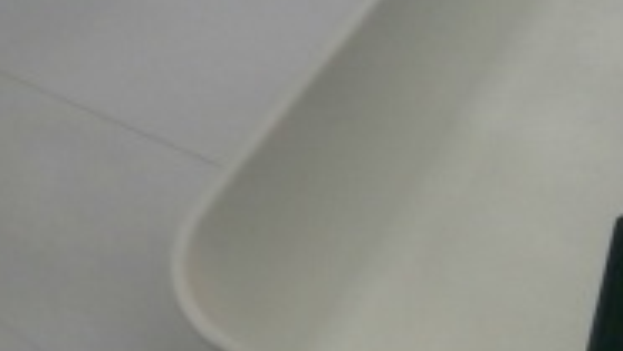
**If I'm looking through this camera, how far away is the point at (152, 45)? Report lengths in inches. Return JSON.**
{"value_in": 12.5}

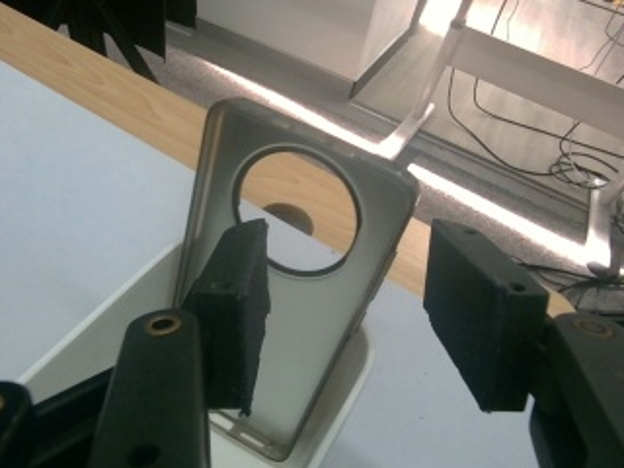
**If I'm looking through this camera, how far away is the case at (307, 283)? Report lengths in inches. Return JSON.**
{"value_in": 6.9}

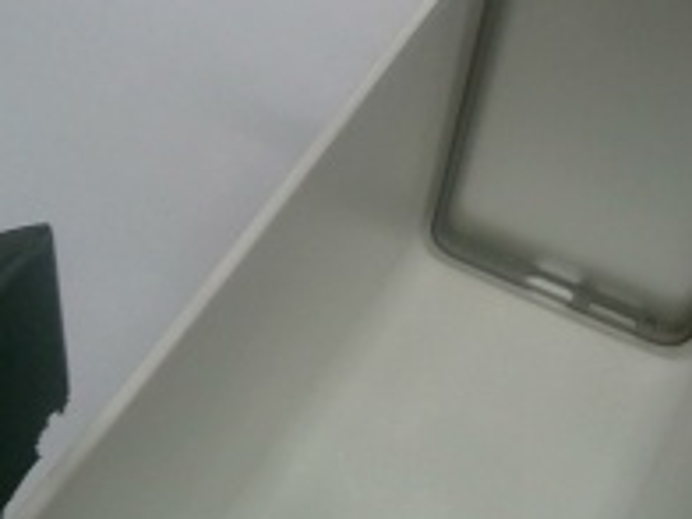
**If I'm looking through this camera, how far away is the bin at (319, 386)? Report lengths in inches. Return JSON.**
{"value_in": 8.6}

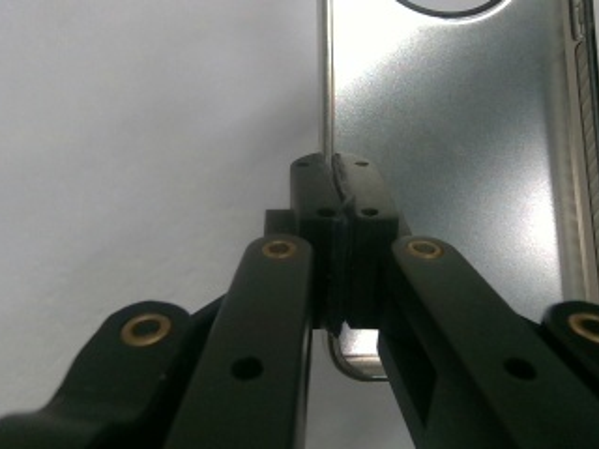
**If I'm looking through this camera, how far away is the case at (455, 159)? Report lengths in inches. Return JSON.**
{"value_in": 5.9}

